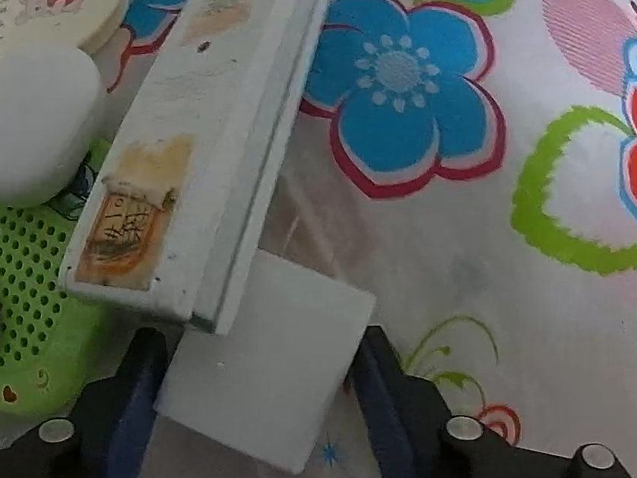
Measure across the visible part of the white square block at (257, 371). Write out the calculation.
Physical span ≈ 4.7 cm
Endpoints: (225, 445), (303, 267)
Span in the image = √((303 − 225)² + (445 − 267)²) = 194 px
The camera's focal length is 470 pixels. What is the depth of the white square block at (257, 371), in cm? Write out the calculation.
Distance = focal length × physical span / span in the image = 470 × 4.7 / 194 = 11.4 cm
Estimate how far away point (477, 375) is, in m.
0.118
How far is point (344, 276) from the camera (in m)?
0.130
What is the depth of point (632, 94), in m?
0.141
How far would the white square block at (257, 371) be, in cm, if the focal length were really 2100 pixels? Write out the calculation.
Distance = focal length × physical span / span in the image = 2100 × 4.7 / 194 = 50.9 cm
